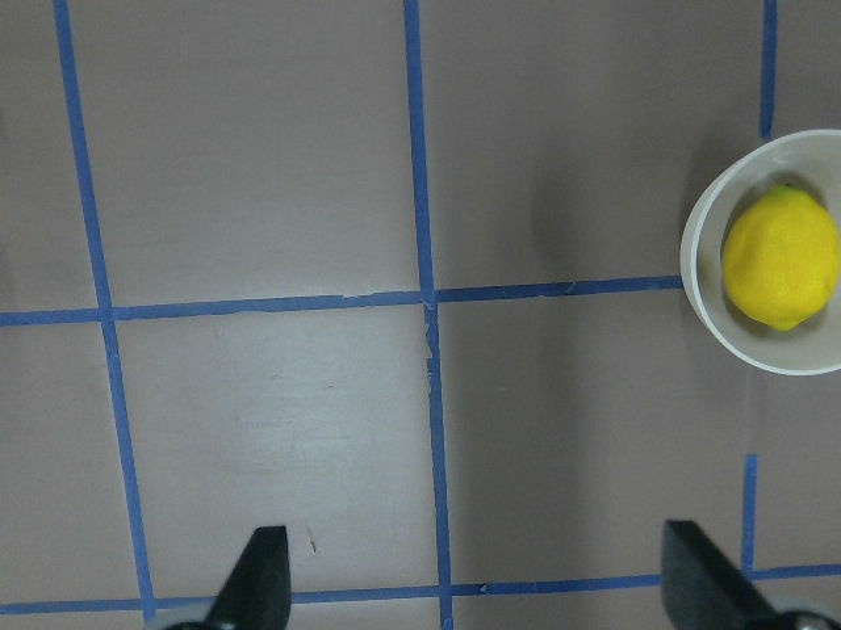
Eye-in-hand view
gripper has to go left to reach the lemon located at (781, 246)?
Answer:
No.
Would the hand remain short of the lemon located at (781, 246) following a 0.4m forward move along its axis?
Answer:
No.
